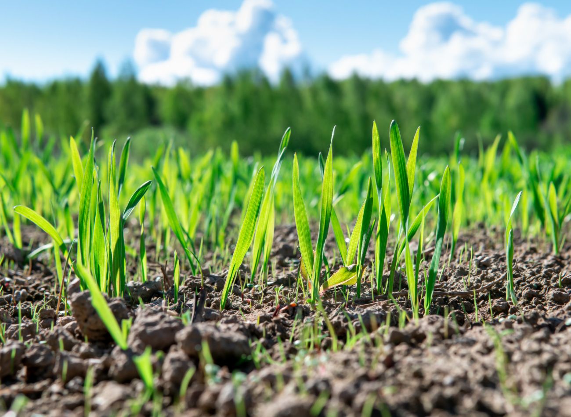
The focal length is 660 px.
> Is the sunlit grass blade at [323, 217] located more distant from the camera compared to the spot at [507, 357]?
yes
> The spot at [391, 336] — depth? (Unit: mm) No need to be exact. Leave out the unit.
382
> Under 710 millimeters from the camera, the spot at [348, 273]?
yes
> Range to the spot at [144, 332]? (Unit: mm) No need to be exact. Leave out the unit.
376
